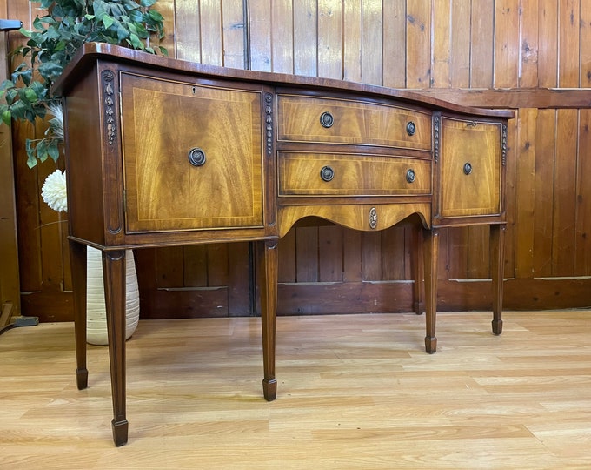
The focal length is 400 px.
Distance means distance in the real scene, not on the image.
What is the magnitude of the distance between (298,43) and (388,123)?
0.90 metres

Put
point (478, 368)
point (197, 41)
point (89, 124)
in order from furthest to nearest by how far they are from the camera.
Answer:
point (197, 41) > point (478, 368) > point (89, 124)

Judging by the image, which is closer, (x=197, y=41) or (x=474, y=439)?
(x=474, y=439)

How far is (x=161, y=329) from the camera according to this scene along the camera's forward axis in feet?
5.90

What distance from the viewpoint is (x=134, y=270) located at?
1.71 m

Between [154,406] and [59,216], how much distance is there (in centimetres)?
118

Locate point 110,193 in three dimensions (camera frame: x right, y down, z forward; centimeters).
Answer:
(-41, -9, 88)

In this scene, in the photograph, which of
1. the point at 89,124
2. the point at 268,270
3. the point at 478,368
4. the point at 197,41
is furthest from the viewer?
the point at 197,41

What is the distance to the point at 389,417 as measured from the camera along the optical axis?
105cm

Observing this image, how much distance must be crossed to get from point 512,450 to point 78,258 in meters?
1.25

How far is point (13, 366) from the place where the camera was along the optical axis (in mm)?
1402

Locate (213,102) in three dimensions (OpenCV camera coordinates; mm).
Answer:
(-204, -329, 994)

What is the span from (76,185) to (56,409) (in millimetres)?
618

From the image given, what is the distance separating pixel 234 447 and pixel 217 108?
2.66 feet

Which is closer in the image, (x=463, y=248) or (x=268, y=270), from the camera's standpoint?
(x=268, y=270)

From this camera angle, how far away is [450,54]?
77.4 inches

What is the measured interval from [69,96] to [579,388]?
67.8 inches

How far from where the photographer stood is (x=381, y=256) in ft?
6.65

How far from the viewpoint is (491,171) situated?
158cm

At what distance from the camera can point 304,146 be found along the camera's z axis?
3.70ft

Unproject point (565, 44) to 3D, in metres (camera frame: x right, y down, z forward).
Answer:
(1.34, -0.94, 1.99)

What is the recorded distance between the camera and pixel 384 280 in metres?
2.04

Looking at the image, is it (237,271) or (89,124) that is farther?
(237,271)
